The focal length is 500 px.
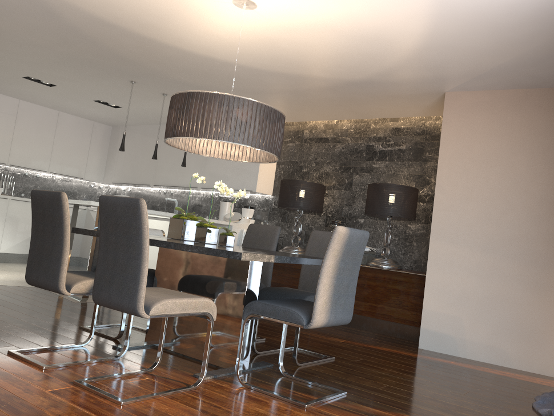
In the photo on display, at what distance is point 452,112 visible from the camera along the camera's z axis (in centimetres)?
474

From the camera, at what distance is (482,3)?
120 inches

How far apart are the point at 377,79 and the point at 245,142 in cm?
210

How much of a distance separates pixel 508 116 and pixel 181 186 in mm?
5141

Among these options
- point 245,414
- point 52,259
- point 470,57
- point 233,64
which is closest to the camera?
point 245,414

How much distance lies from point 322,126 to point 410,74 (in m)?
2.51

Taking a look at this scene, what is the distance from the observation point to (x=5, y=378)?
2686 millimetres

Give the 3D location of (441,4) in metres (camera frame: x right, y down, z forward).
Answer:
(1.07, -1.33, 3.16)

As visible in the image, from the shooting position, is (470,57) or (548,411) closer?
(548,411)

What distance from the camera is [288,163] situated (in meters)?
7.21

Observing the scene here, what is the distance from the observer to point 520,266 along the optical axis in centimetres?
421

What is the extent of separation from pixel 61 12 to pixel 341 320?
3.49 metres

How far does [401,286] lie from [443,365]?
3.98 ft

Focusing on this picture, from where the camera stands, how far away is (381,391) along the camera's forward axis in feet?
10.1

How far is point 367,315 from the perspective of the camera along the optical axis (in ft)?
17.5

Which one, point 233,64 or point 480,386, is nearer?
point 480,386

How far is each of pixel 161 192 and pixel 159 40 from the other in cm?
446

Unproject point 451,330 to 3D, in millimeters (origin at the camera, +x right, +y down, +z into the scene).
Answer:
(1600, 1125, 4491)

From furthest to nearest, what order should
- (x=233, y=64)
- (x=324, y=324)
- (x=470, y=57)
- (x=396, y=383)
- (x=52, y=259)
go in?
(x=233, y=64), (x=470, y=57), (x=396, y=383), (x=52, y=259), (x=324, y=324)

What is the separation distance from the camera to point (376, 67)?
175 inches

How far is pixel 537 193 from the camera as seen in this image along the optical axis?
4202 mm

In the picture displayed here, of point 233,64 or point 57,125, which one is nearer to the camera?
point 233,64

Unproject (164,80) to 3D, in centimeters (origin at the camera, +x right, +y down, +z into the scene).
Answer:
(-128, -147, 595)
